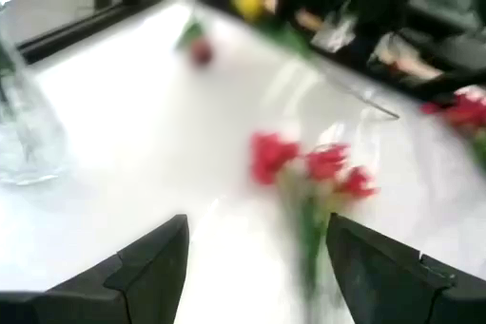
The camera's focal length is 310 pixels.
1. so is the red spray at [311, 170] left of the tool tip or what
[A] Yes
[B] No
B
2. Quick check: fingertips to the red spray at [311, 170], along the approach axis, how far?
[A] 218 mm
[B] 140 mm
A
